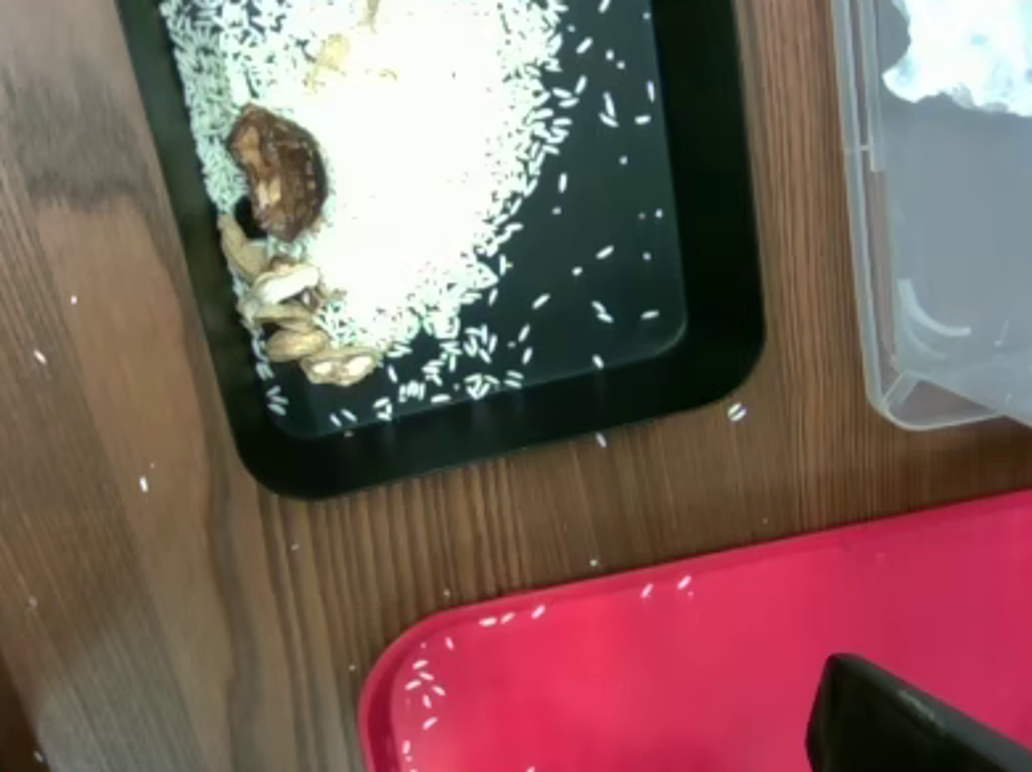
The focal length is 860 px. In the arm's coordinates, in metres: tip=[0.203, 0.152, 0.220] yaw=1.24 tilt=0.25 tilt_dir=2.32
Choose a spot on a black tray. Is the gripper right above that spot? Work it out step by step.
Black tray: at (678, 236)
Where the gripper would land: (325, 341)
Error right in the image ≈ 0.136 m
Error up in the image ≈ 0.038 m
Image right, in the arm's axes = (cos(yaw), sin(yaw)) = (cos(1.24), sin(1.24)) = (0.325, 0.946)
Image up, in the arm's axes = (-sin(yaw), cos(yaw)) = (-0.946, 0.325)
Move = error right * image right + error up * image up = 0.136 * (0.325, 0.946) + 0.038 * (-0.946, 0.325) = (0.008, 0.141) m
New position = tip + move = (0.203, 0.152) + (0.008, 0.141) = (0.211, 0.293) m
Distance to move = sqrt(0.008^2 + 0.141^2) = 0.141 m
Lined up (within 0.02 m)? 0.141 >= 0.02, so no
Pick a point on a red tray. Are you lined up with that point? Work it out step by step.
Red tray: at (665, 712)
Where the gripper would land: (325, 341)
Error right in the image ≈ 0.150 m
Error up in the image ≈ -0.173 m
Image right, in the arm's axes = (cos(yaw), sin(yaw)) = (cos(1.24), sin(1.24)) = (0.325, 0.946)
Image up, in the arm's axes = (-sin(yaw), cos(yaw)) = (-0.946, 0.325)
Move = error right * image right + error up * image up = 0.150 * (0.325, 0.946) + (-0.173) * (-0.946, 0.325) = (0.212, 0.086) m
New position = tip + move = (0.203, 0.152) + (0.212, 0.086) = (0.415, 0.238) m
Distance to move = sqrt(0.212^2 + 0.086^2) = 0.229 m
Lined up (within 0.02 m)? 0.229 >= 0.02, so no
